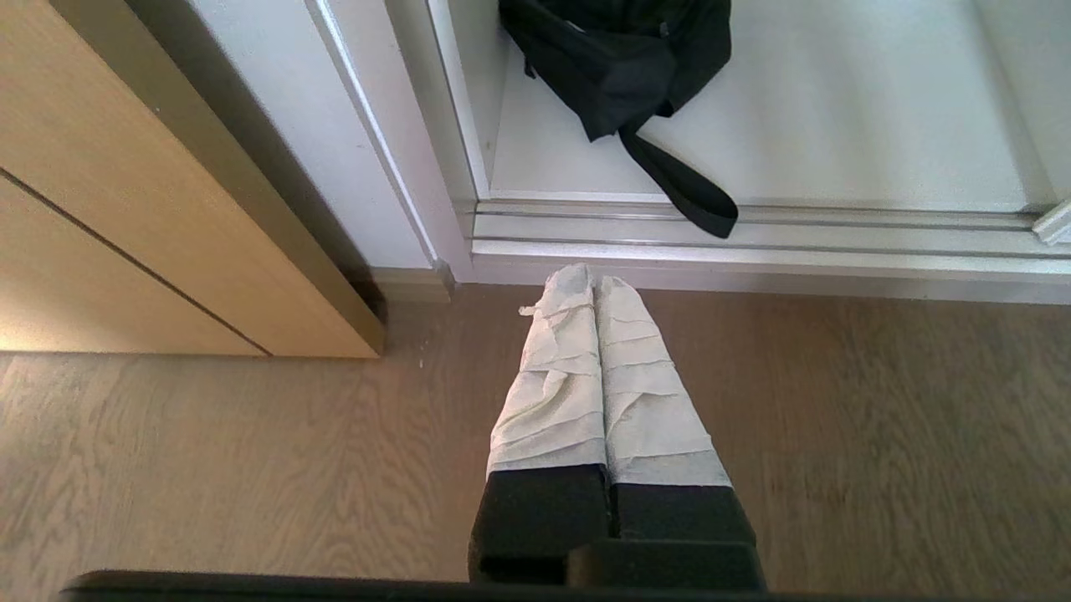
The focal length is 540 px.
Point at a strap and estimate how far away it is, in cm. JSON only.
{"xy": [700, 199], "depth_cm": 72.9}
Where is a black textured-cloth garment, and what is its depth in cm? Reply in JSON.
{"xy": [626, 55], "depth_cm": 71.3}
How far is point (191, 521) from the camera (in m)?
0.671
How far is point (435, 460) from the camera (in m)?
0.691
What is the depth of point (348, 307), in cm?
65.1
